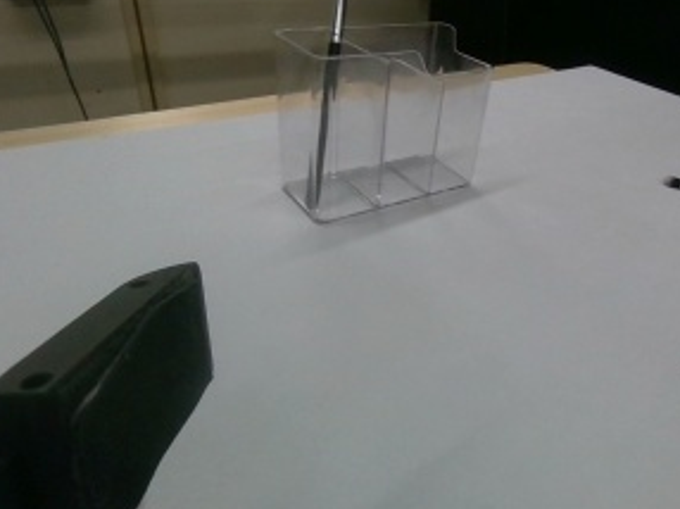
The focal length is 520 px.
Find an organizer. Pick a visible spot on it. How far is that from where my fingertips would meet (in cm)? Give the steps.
Where the fingertips would meet: at (444, 281), depth ≈ 11.4 cm
Organizer: at (386, 98), depth ≈ 28.9 cm
Ahead = object depth - fingertip depth = 28.9 - 11.4 = 17.5 cm
Right of the fingertips ≈ -1.7 cm
Down from the fingertips ≈ -9.1 cm
Straight-line distance = sqrt(ahead^2 + right^2 + down^2) = sqrt(17.5^2 + (-1.7)^2 + (-9.1)^2) = 19.8 cm
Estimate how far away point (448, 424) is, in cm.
20.5
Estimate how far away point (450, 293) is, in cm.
27.3
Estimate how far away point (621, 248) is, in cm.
32.5
